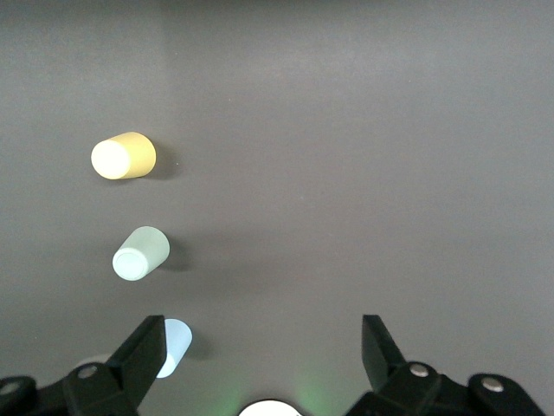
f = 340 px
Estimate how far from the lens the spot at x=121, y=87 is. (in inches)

21.2 inches from the camera.

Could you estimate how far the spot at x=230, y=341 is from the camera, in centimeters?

Its depth is about 66.1 centimeters.

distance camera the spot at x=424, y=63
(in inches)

Depth: 21.2 inches.

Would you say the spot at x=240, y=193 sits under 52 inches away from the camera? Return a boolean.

true

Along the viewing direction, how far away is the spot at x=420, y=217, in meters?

Looks like 0.605 meters.

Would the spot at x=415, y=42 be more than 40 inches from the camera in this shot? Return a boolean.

false

